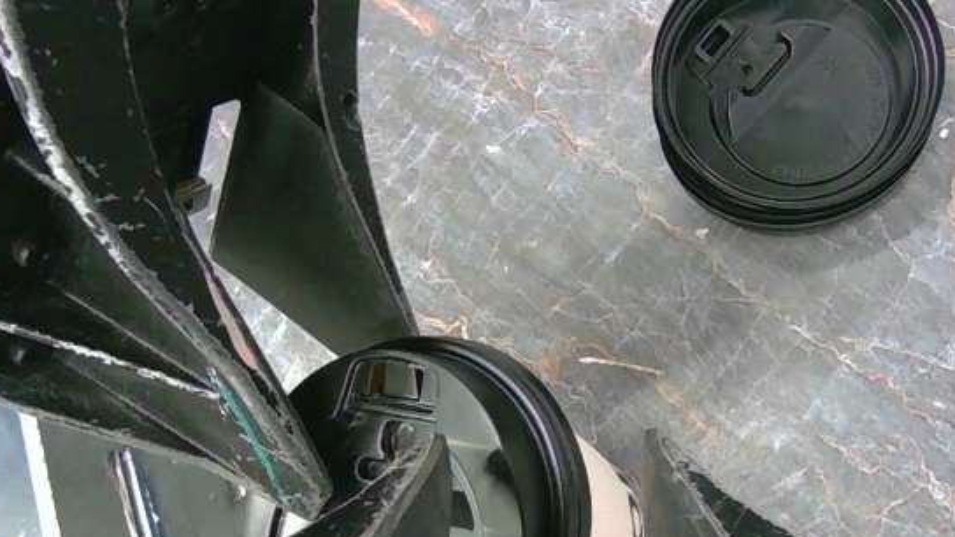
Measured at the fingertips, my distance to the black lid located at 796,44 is 18.6 cm.
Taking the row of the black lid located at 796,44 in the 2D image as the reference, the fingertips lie below it.
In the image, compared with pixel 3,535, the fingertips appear higher.
